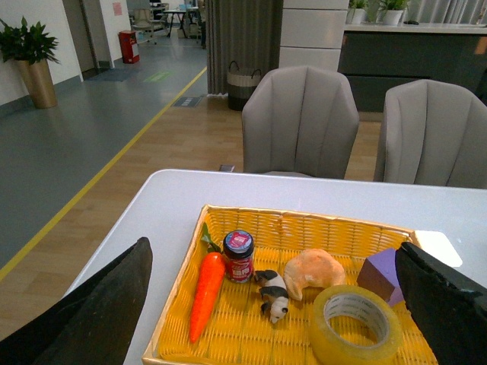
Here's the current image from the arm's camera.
forward end effector travel left to the tape near 348,300 (centimetres) = 21
Own-frame vertical end effector shift toward the tape near 348,300 = down
the yellow basket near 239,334 up/down from approach axis (gripper frame) (centimetres; use signs: + is down) = 32
fingertip plane to the yellow basket (centimetres) = 18
the tape near 348,300 left-right offset from the gripper axis (centimetres; use signs: + is right) = 14
